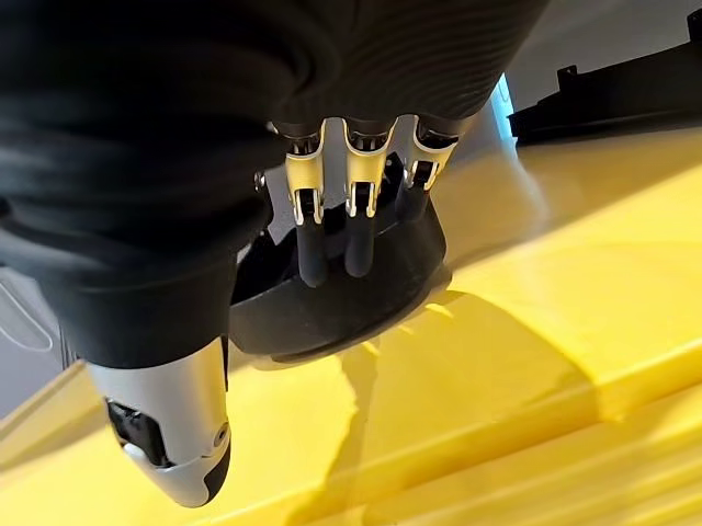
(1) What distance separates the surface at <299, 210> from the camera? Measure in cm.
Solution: It's 15.3 cm away.
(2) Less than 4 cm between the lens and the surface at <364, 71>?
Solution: Nope.
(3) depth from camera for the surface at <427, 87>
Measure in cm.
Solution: Depth: 7.5 cm.
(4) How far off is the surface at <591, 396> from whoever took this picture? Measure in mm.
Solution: Roughly 92 mm.
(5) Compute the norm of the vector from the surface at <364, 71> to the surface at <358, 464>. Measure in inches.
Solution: ~4.0 in
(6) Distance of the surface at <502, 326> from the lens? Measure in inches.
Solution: The depth is 5.2 in.
